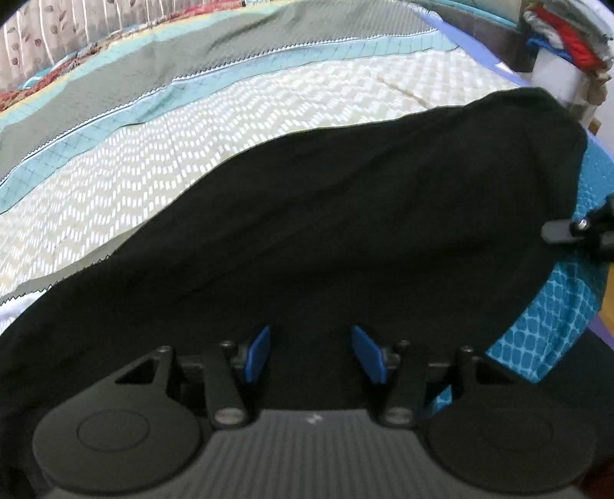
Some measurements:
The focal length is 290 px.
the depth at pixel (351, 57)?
0.474 metres
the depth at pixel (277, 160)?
0.224 metres
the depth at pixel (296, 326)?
0.158 metres
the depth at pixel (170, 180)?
0.269 metres
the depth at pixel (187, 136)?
0.322 metres
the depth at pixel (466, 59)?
0.481 metres
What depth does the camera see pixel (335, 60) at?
0.456 metres
